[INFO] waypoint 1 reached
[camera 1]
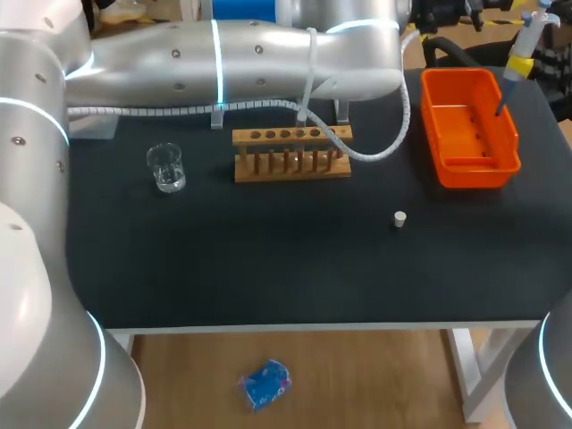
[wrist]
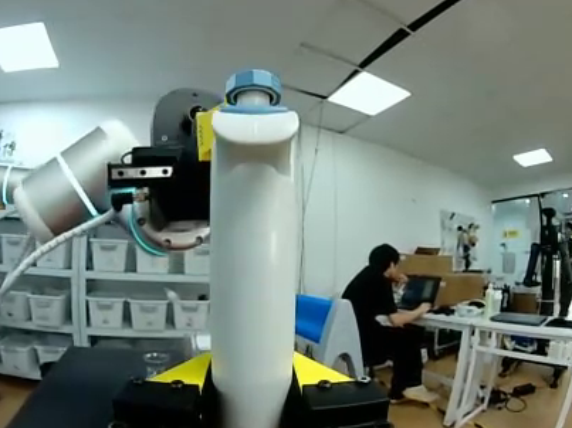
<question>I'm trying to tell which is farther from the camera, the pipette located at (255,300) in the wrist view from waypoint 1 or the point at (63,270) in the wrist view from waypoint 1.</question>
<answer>the point at (63,270) in the wrist view from waypoint 1</answer>
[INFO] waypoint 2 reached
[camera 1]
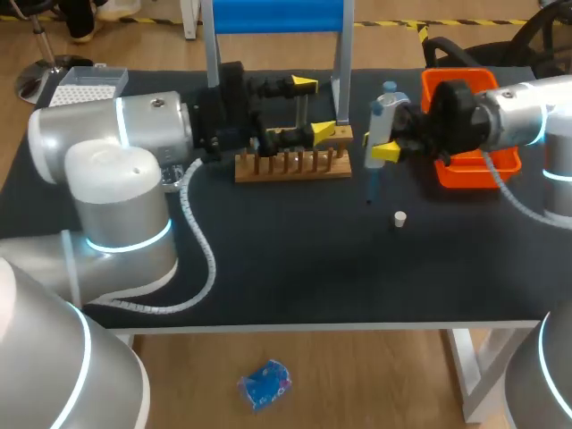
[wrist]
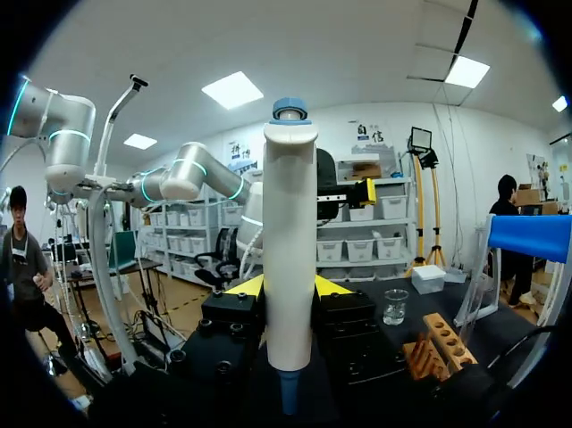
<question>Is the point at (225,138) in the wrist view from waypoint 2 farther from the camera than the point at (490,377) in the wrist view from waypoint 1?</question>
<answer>yes</answer>
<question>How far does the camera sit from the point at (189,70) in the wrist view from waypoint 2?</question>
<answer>1.45 meters</answer>
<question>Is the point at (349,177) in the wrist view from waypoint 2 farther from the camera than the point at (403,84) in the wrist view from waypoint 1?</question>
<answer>no</answer>
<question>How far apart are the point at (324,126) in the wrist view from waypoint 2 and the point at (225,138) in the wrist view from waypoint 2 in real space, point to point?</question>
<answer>1.73 meters</answer>
